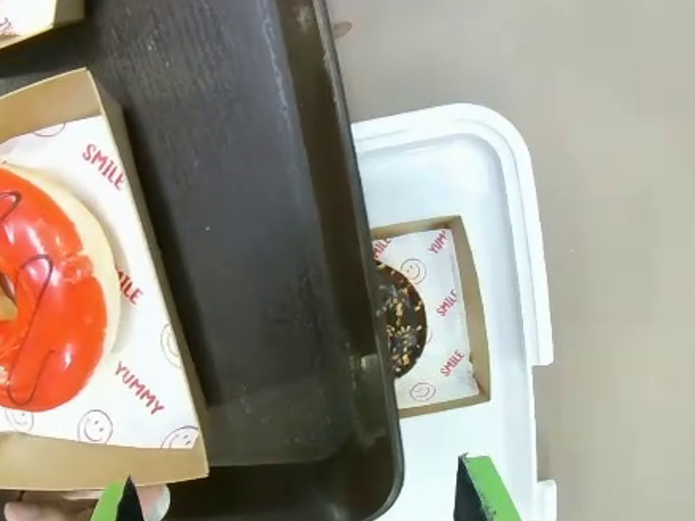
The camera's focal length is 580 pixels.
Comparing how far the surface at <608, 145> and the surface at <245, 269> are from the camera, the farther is the surface at <608, 145>.
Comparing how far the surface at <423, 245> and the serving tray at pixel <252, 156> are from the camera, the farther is the surface at <423, 245>.
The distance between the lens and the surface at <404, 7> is 36.4cm.
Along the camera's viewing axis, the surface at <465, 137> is 35.8cm out.
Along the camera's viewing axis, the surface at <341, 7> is 36.8cm out.
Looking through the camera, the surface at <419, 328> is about 37.4cm away.
